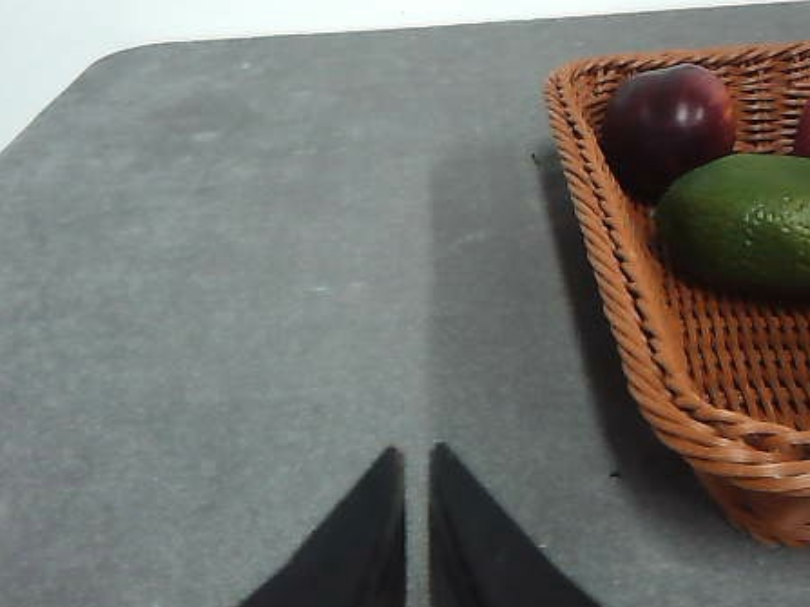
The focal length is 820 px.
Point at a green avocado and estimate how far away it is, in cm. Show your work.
Location: (756, 225)
Edge pixels: (774, 154), (774, 294)
Apparent span = 294 - 154 = 140 px
Physical span ~ 5.4 cm
Depth = focal length * physical span / apparent span = 820 * 5.4 / 140 = 31.6 cm
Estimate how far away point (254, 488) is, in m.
0.28
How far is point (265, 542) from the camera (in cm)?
25.7
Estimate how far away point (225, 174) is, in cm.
48.4
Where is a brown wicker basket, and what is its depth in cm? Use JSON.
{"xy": [752, 388], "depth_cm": 28.4}
